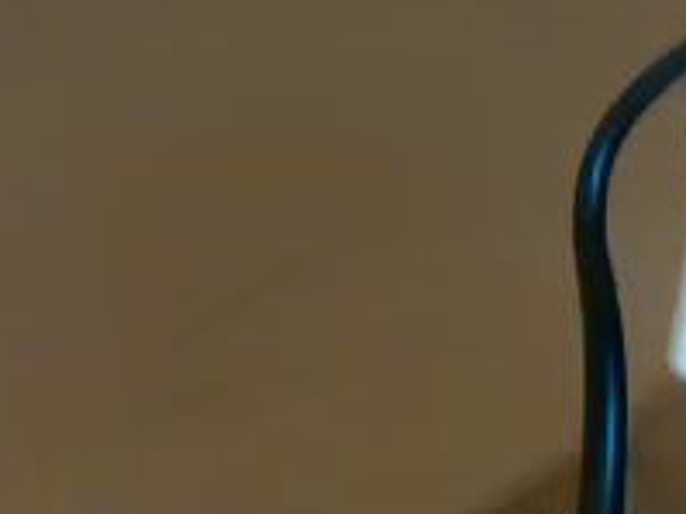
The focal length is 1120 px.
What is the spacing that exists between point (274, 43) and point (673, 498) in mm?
423

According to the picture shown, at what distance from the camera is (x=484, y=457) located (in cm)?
67.0

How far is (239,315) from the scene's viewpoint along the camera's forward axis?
0.503m

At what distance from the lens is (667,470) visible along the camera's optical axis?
70.8 cm

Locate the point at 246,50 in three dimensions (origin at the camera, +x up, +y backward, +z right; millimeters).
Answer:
(75, -423, -33)

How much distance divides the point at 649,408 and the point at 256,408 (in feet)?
1.031

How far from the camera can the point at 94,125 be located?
1.347 ft

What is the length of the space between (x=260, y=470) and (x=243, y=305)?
107 millimetres

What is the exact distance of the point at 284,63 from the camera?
1.427ft

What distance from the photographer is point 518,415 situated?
0.661m

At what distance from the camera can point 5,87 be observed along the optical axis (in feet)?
1.263

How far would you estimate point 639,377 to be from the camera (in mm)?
756

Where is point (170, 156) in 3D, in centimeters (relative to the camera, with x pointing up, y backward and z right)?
(3.7, -43.5, -6.0)

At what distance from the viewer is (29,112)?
0.394 meters

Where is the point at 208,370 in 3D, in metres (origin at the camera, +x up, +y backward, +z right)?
(-0.048, -0.513, -0.054)
